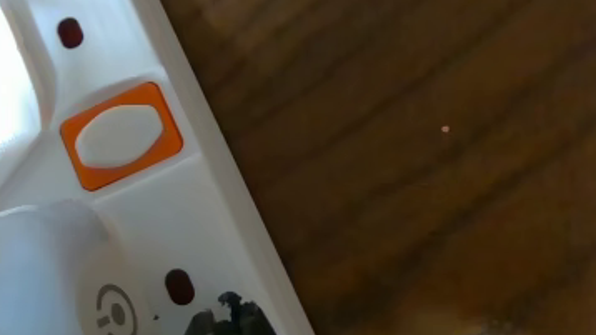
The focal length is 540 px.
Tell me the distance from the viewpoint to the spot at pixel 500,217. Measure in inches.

4.5 inches.

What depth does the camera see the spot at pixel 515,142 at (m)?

Roughly 0.114 metres.

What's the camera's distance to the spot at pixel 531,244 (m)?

Somewhere near 0.114 metres.

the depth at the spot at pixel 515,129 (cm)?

About 11.4 centimetres from the camera.

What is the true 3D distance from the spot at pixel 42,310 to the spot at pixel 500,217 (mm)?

87 millimetres

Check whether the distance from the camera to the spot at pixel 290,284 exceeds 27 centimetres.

No

